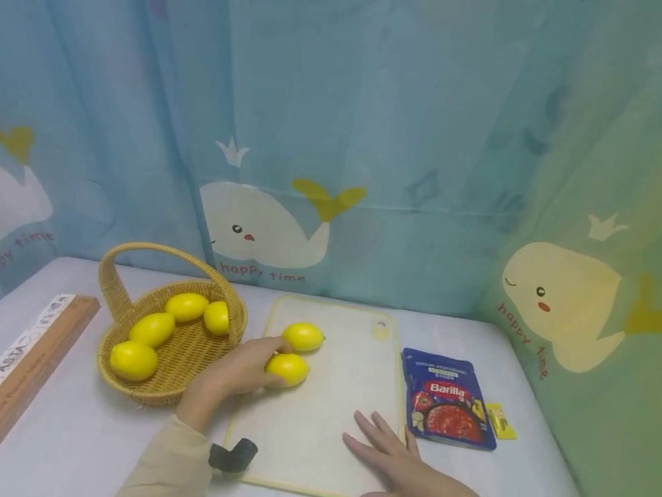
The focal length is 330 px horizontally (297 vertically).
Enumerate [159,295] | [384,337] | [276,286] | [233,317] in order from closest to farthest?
[233,317] → [159,295] → [384,337] → [276,286]

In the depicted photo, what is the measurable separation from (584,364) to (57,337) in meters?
0.848

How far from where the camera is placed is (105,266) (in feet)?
1.467

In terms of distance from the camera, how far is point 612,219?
48.2 cm

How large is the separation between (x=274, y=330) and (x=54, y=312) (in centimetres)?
38.4

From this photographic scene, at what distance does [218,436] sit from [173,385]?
0.116 m

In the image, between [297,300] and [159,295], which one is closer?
[159,295]

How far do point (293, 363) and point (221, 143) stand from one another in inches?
15.71

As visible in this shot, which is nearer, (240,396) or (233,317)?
(233,317)

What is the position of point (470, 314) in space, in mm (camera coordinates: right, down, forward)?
(327, 172, 779)

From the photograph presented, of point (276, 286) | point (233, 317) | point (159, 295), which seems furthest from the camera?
point (276, 286)

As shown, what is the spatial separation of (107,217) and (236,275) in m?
0.289

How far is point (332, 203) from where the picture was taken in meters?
0.526

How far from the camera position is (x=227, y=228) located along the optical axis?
60.5 centimetres

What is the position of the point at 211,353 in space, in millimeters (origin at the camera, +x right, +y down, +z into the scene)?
(-209, 204, 564)

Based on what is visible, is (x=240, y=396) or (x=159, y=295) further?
(x=159, y=295)

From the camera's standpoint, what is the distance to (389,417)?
0.520m

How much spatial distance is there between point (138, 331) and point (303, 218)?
1.121 ft

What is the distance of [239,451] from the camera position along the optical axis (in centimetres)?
39.3

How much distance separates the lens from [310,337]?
590 millimetres

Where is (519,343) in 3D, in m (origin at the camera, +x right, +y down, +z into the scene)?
(0.398, 0.223, 0.706)

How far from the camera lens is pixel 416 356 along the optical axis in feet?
2.049

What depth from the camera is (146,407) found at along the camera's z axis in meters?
0.479
